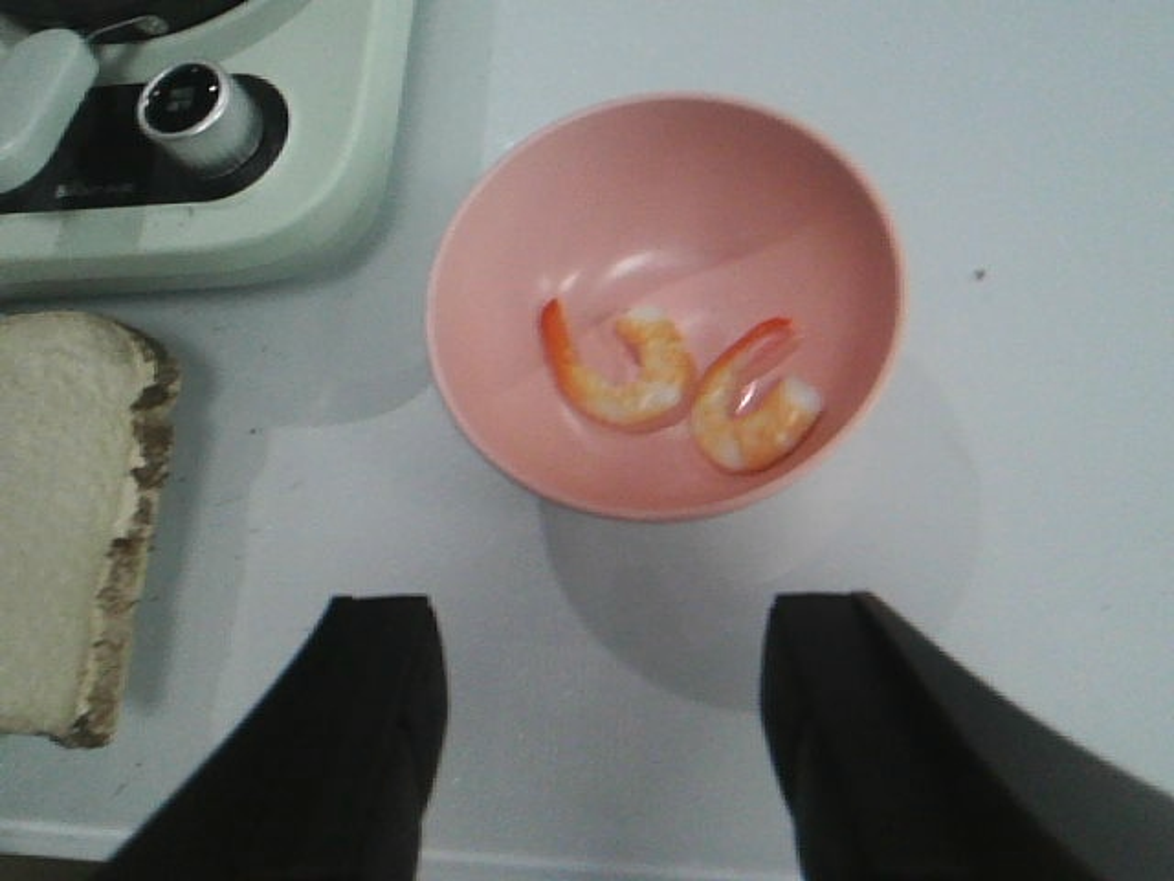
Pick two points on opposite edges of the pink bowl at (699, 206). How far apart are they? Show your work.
Real size ~ 13.4 cm
Edges: (428, 307), (901, 307)
Size in pixels = 901 - 428 = 473 px
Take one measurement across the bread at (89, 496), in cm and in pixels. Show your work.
Real size ~ 14.0 cm
Edges: (89, 314), (89, 746)
Size in pixels = 746 - 314 = 432 px
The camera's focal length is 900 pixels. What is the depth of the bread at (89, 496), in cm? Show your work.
Distance = focal length * real size / size in pixels = 900 * 14.0 / 432 = 29.2 cm
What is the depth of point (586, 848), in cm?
26.0
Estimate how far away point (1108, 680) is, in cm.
25.0
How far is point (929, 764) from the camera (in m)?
0.08
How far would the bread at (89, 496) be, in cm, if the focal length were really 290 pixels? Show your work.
Distance = focal length * real size / size in pixels = 290 * 14.0 / 432 = 9.4 cm
